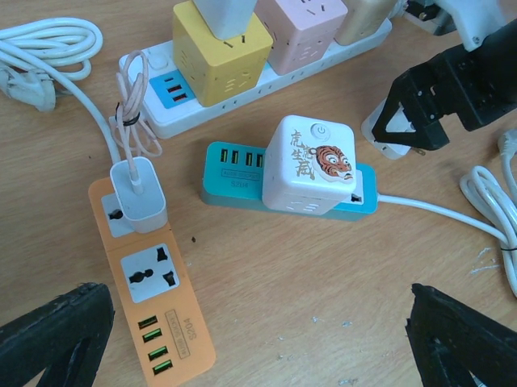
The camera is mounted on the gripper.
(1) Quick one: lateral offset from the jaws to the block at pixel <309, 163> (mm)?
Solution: 34mm right.
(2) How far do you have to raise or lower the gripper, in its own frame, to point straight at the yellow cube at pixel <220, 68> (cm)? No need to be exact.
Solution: 5cm up.
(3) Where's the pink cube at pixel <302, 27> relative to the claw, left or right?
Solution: Right.
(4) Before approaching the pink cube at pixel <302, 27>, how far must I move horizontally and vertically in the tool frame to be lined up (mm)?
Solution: 34mm right, 80mm up.
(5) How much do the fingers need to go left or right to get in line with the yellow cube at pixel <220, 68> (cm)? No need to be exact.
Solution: 3cm left.
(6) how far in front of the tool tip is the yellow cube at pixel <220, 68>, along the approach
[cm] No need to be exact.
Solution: Approximately 18cm.
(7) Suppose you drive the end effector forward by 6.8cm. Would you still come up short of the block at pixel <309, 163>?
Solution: Yes.
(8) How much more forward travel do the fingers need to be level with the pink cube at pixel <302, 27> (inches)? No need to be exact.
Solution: Approximately 9in.
